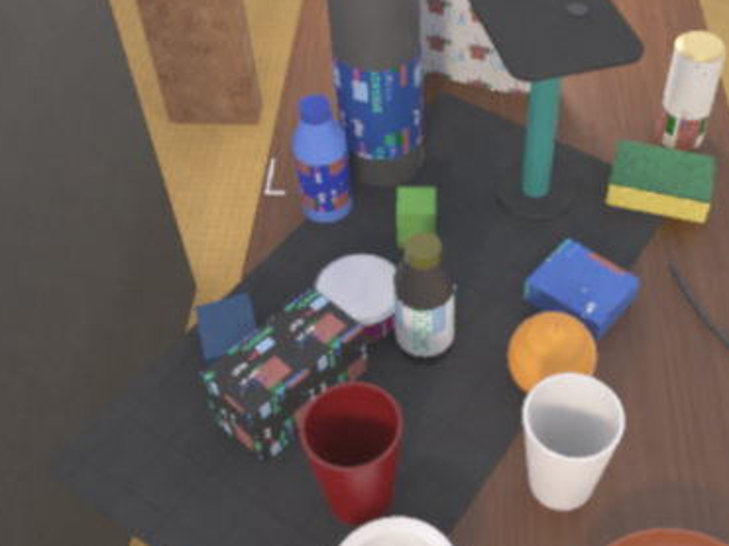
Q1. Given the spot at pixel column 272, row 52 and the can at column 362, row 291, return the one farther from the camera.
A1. The spot at pixel column 272, row 52.

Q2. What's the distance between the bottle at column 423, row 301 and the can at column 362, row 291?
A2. 101mm.

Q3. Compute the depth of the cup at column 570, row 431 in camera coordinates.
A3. 775mm.

